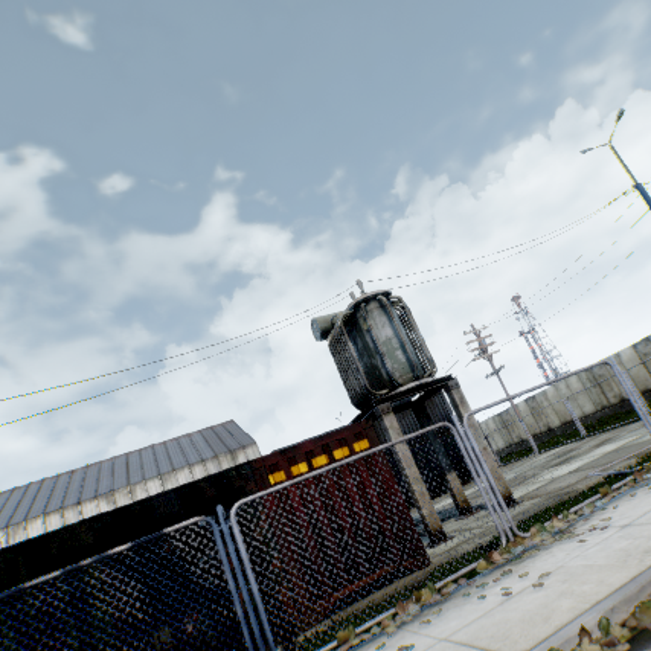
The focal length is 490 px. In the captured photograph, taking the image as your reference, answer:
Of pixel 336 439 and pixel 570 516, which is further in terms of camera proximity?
pixel 336 439

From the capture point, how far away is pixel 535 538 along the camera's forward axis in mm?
6916

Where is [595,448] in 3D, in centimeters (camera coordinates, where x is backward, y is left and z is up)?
(-1650, -962, -446)

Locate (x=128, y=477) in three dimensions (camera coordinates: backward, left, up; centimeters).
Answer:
(-5112, 1994, -1591)

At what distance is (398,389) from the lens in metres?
12.5

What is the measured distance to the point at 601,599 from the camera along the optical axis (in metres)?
4.08

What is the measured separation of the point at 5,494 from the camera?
5498cm

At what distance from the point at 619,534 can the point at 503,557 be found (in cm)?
165

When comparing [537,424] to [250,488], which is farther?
[537,424]

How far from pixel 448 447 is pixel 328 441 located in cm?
2073

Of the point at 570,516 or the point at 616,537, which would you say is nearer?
the point at 616,537

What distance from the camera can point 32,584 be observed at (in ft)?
18.0

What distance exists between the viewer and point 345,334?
13.3 m

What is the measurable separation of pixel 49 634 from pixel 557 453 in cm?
2058

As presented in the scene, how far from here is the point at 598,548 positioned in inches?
218

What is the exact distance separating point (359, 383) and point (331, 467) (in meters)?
6.51

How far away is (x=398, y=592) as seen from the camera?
8.33 meters

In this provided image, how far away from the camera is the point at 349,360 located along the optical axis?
13469 millimetres

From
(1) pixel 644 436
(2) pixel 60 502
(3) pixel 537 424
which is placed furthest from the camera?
(2) pixel 60 502

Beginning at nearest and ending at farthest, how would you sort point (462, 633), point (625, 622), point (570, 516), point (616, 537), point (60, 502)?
point (625, 622), point (462, 633), point (616, 537), point (570, 516), point (60, 502)

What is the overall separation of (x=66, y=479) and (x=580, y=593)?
6140 centimetres

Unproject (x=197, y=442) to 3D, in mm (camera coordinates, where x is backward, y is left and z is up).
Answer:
(-58240, 14824, -14123)

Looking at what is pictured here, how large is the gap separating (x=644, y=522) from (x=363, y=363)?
8832 mm
